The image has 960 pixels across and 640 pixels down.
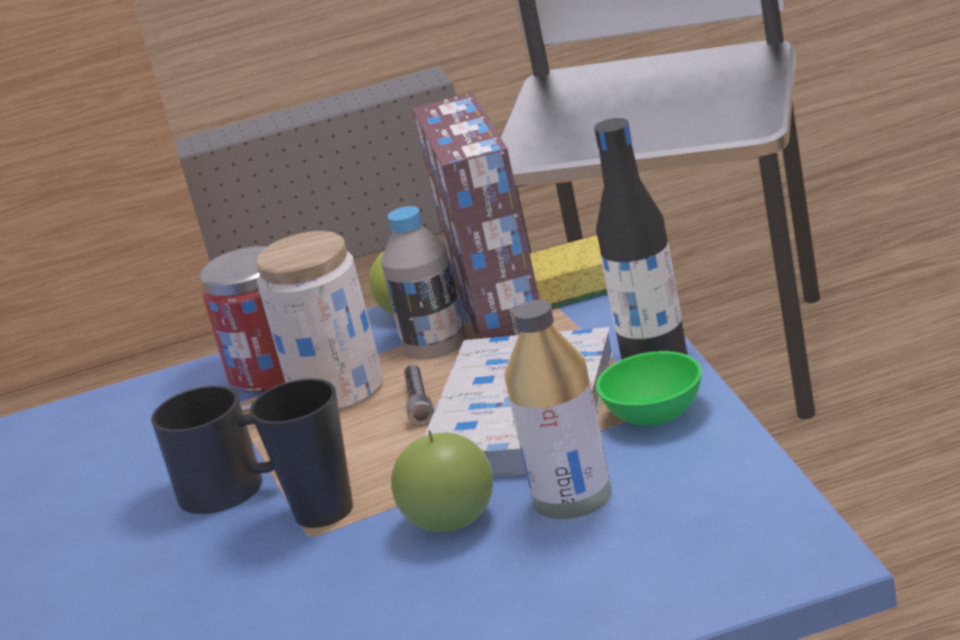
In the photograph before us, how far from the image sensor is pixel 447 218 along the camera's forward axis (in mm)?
1779

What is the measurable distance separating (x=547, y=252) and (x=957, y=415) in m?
1.109

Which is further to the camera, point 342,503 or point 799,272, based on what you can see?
point 799,272

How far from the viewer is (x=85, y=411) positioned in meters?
1.850

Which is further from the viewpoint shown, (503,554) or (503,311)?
(503,311)

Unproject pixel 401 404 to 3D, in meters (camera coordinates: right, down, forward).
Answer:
(-0.072, 0.077, 1.726)

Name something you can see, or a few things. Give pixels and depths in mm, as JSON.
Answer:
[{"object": "mug", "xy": [208, 451], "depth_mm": 1594}, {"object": "bowl", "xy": [650, 387], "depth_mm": 1639}]

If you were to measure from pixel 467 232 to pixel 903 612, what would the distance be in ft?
3.148

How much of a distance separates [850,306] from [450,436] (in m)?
1.748

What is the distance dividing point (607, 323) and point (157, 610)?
1.727 feet

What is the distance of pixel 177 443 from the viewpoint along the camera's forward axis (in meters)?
1.591

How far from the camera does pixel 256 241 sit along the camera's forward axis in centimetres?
366.4

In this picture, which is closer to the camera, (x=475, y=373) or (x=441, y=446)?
(x=441, y=446)

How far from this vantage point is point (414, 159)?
3678mm

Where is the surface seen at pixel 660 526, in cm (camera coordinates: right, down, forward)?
(14.0, 16.0, 146.1)

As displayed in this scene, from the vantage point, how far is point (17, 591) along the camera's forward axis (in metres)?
1.572

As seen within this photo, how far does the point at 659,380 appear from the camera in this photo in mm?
1639

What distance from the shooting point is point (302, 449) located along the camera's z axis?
1.520 meters
